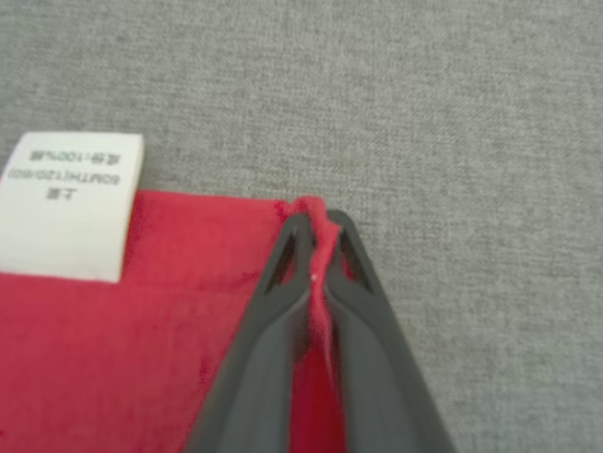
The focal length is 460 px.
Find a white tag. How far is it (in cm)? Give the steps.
Location: (65, 204)
Opposite edges: (51, 276), (70, 132)
Span in pixels = sqrt((70 - 51)^2 + (276 - 132)^2) = 145 px
Actual span: about 3.1 cm
Distance = focal length * actual span / span in pixels = 460 * 3.1 / 145 = 9.8 cm
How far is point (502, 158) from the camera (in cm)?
11.5
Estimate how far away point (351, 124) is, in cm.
11.5
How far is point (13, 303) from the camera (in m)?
0.089
